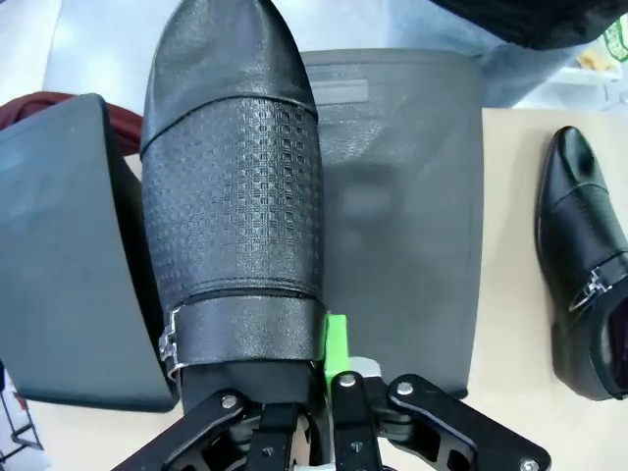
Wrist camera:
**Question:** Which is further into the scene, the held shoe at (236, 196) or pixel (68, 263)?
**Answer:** Pixel (68, 263).

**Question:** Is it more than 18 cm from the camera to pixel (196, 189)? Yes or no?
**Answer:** No.

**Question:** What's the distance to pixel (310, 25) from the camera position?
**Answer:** 102.1 cm.

